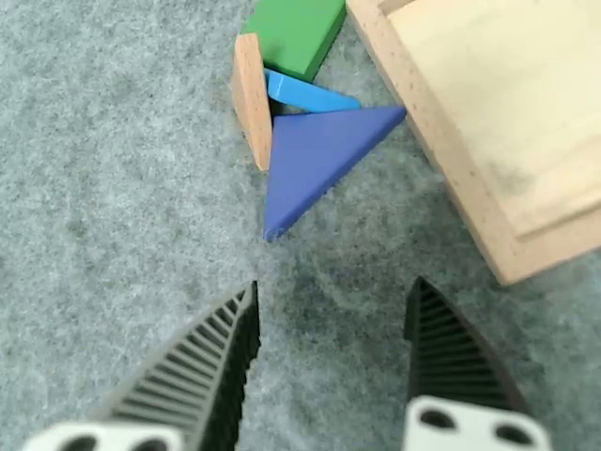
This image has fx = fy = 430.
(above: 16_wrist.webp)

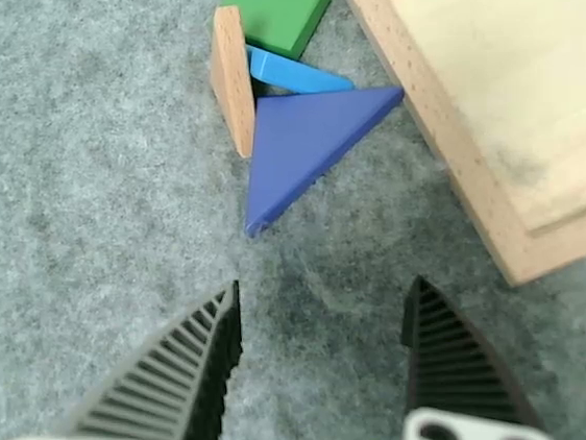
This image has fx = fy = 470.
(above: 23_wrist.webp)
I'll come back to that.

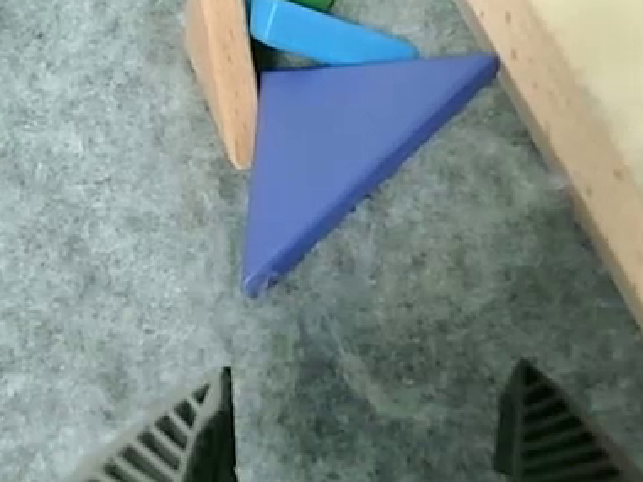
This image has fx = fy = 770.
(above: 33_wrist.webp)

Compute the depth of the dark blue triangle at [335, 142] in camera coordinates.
Around 139 mm
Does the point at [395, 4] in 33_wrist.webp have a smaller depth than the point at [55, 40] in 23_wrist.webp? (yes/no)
Yes
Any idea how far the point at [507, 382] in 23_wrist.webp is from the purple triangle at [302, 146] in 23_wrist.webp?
Around 80 mm
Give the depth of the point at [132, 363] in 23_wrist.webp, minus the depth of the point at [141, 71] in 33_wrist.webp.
-67 mm
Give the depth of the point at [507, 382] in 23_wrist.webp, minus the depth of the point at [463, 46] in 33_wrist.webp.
-60 mm
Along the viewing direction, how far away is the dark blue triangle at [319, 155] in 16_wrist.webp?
Around 137 mm
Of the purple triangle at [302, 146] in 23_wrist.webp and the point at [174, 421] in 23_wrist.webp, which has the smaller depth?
The point at [174, 421] in 23_wrist.webp
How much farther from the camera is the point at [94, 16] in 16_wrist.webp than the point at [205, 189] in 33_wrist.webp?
40 mm
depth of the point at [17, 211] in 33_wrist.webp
Around 156 mm
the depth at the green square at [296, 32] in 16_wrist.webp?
Around 151 mm
